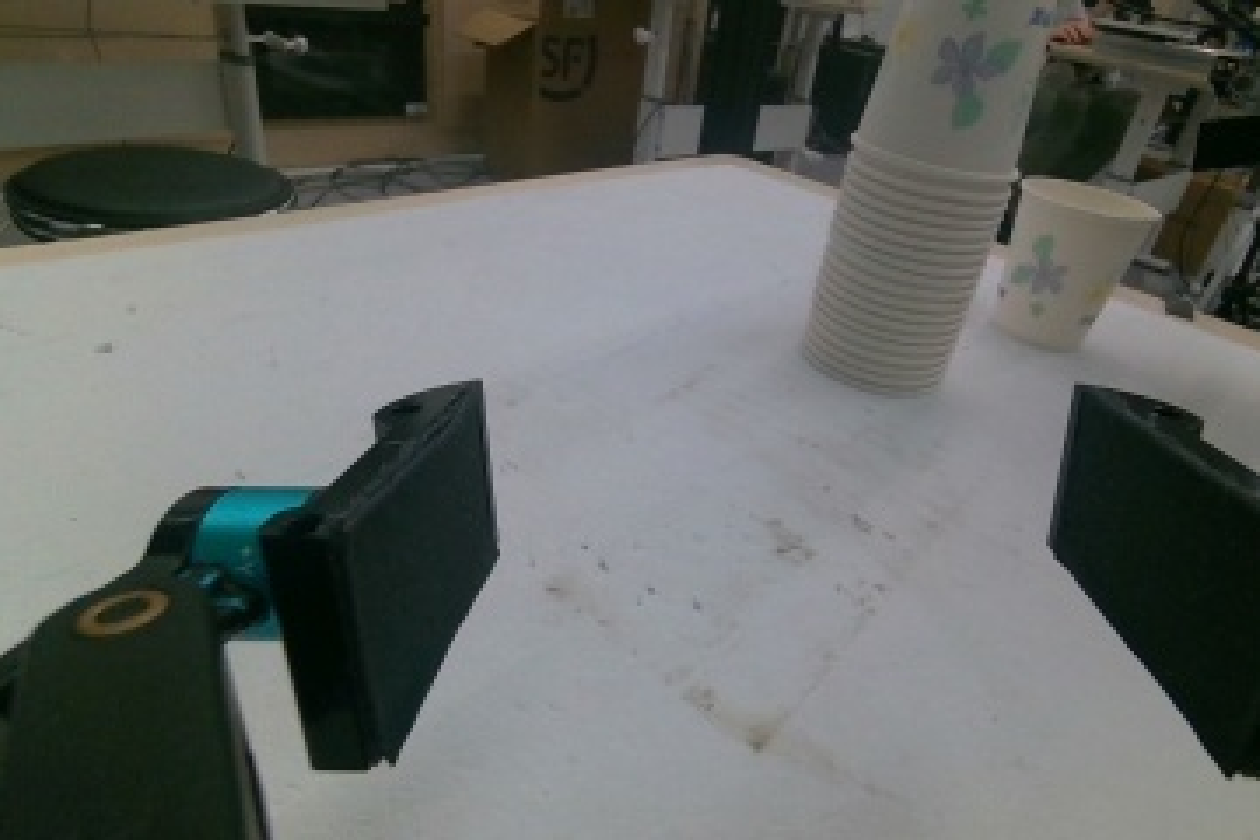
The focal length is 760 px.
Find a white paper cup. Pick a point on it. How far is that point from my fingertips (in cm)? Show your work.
Where the fingertips would meet: at (771, 469), depth: about 11.4 cm
White paper cup: at (1079, 232), depth: about 38.8 cm
Ahead = object depth - fingertip depth = 38.8 - 11.4 = 27.4 cm
Right of the fingertips: about 18.2 cm
Down from the fingertips: about -10.3 cm
Straight-line distance = sqrt(ahead^2 + right^2 + down^2) = sqrt(27.4^2 + 18.2^2 + (-10.3)^2) = 34.5 cm
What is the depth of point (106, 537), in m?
0.204
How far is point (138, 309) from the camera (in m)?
0.307
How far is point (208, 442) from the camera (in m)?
0.244
